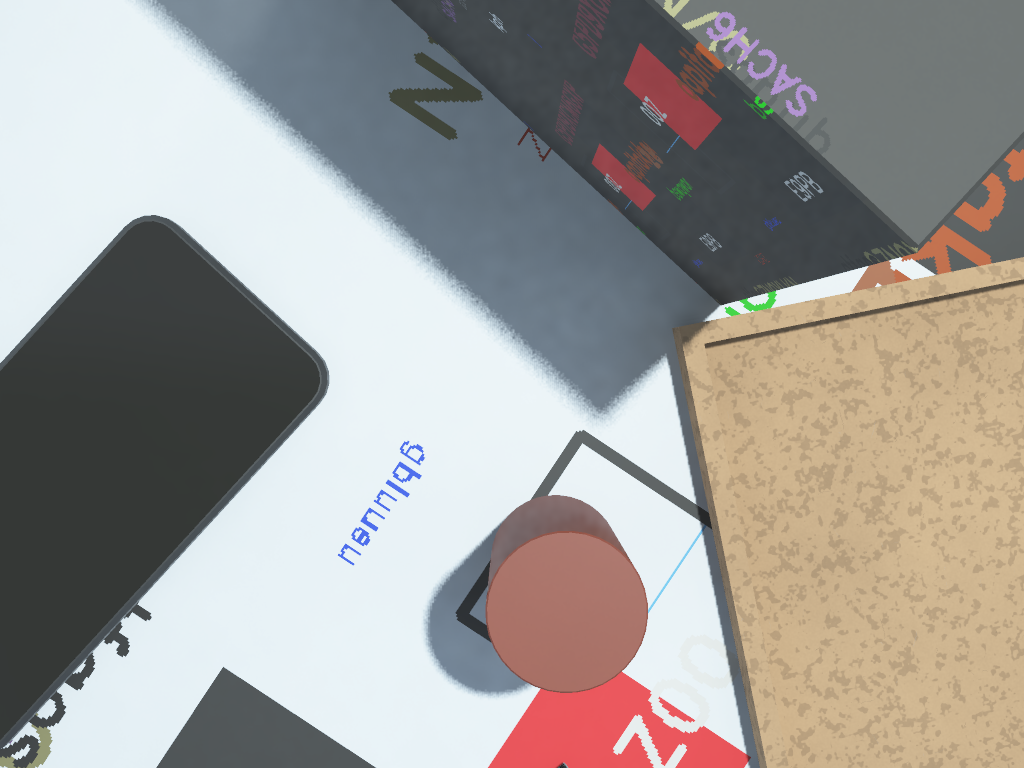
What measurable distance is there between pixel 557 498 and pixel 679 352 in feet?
0.184

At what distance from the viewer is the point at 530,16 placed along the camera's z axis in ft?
0.943

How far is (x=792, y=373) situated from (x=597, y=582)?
11.8cm

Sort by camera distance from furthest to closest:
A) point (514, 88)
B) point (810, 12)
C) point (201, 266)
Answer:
point (201, 266) > point (514, 88) > point (810, 12)

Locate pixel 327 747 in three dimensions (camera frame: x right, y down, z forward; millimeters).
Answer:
(-56, 110, 421)

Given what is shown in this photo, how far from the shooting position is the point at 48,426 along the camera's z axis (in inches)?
16.20

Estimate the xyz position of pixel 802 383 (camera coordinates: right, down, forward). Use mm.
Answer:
(87, 0, 417)

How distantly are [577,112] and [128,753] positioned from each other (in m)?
0.236

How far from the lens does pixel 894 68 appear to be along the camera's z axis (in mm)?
214

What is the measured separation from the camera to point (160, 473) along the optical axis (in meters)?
0.412

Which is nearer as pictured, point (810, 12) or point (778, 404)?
point (810, 12)

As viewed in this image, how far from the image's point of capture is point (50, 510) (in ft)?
1.352

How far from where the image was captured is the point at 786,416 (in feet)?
1.367

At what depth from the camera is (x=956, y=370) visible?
1.367 feet

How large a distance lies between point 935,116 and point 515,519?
8.06 inches

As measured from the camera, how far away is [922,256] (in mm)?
419

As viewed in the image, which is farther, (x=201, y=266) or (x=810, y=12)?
(x=201, y=266)

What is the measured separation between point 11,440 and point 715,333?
0.208m

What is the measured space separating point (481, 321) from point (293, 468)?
72 mm

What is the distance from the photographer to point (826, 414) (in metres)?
0.417

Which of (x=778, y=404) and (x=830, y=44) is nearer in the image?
(x=830, y=44)

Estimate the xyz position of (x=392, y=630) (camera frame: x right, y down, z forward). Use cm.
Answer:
(-3.6, 7.4, 42.1)

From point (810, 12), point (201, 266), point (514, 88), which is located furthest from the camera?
point (201, 266)
